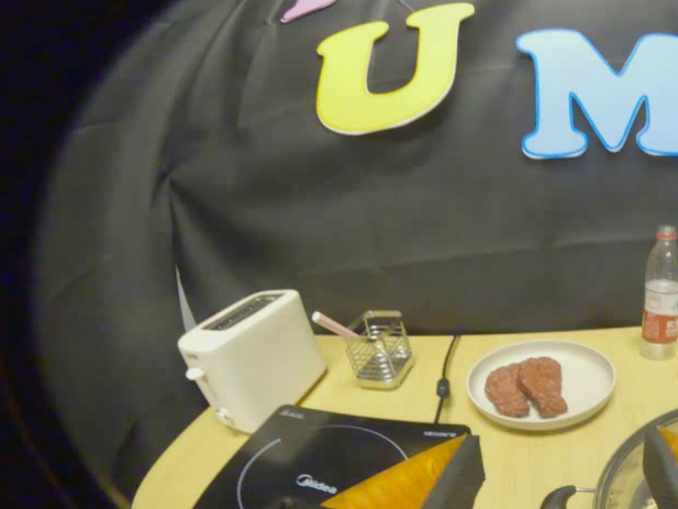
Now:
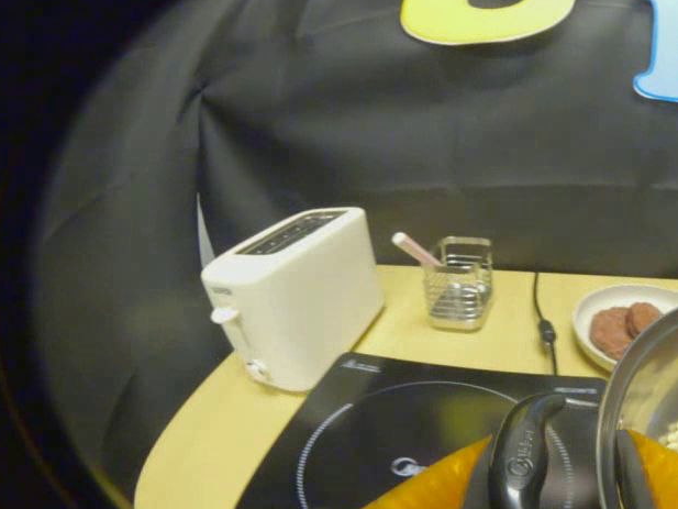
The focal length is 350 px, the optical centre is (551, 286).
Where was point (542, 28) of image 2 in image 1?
[428, 108]
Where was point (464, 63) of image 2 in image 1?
[374, 147]
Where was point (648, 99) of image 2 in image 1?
[537, 159]
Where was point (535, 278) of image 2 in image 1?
[454, 341]
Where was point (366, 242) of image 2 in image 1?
[303, 318]
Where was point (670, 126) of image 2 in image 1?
[563, 182]
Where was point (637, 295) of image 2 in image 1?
[540, 350]
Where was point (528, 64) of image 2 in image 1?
[428, 141]
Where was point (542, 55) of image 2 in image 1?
[439, 130]
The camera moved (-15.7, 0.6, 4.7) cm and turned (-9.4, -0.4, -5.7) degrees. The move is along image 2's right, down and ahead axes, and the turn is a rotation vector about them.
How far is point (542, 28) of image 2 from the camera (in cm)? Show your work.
Same point in image 1: (428, 108)
Lens distortion: too large to triangulate
Depth by eye: about 41.5 cm
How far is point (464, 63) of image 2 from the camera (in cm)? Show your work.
Same point in image 1: (374, 147)
Lens distortion: too large to triangulate
Depth by eye: about 44.2 cm
